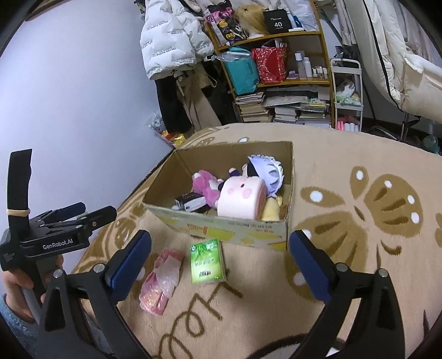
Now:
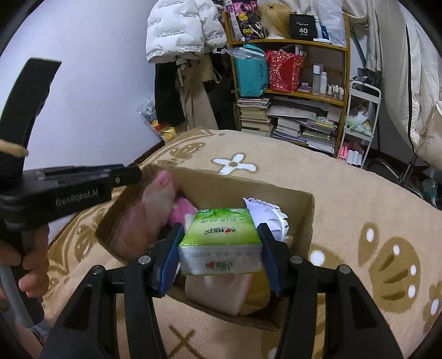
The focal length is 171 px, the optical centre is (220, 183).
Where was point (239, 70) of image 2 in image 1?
[231, 72]
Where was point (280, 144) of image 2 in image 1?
[275, 125]
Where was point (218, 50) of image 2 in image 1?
[208, 57]
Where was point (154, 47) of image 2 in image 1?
[152, 66]
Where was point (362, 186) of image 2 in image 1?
[348, 142]
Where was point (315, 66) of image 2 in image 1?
[296, 54]
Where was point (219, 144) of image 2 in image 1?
[226, 135]
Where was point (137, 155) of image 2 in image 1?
[154, 165]
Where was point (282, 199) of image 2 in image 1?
[274, 151]
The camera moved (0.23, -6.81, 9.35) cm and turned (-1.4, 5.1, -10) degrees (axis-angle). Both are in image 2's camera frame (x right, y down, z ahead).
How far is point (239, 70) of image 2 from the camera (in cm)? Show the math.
Match in image 1: (231, 72)
Lens distortion: too large to triangulate
Depth by eye ≈ 81.7 cm
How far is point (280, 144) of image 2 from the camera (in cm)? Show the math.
Match in image 1: (275, 125)
Lens distortion: too large to triangulate
Depth by eye ≈ 45.1 cm
